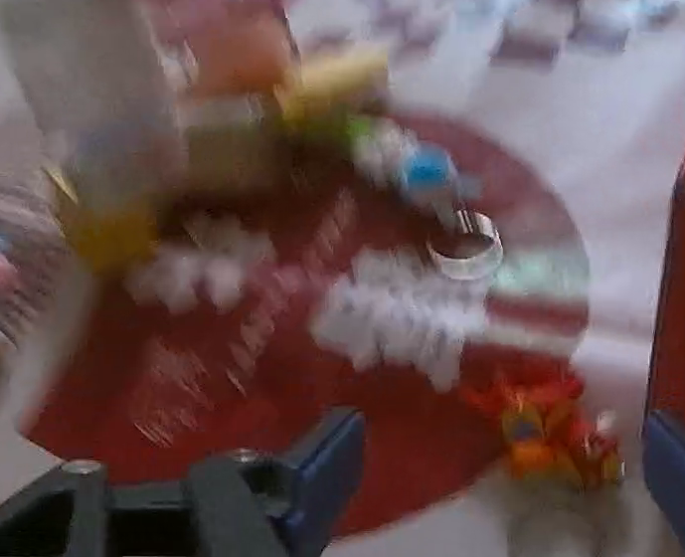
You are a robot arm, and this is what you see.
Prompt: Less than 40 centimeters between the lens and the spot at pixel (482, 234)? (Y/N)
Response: Y

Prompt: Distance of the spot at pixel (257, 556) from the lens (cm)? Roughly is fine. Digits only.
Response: 7

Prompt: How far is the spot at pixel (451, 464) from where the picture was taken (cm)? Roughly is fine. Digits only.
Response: 26

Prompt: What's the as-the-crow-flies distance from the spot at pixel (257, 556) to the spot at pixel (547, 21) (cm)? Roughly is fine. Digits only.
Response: 40

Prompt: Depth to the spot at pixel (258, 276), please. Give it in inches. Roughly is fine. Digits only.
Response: 13

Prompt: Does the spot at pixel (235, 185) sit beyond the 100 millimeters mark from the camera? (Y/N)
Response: Y

